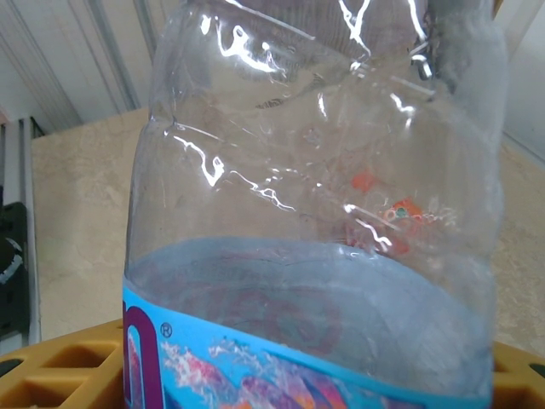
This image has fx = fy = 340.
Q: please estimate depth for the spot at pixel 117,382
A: 60 mm
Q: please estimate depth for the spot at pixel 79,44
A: 565 mm
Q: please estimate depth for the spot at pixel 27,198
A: 491 mm
